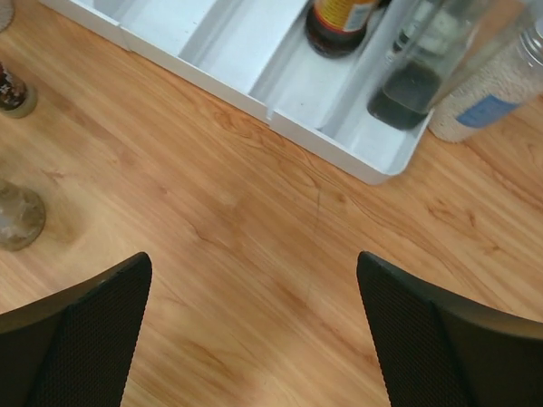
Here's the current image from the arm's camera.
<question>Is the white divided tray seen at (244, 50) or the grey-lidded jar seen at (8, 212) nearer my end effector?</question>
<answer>grey-lidded jar</answer>
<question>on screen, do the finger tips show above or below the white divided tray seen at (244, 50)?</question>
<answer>below</answer>
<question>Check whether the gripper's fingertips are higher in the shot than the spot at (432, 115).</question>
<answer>no</answer>
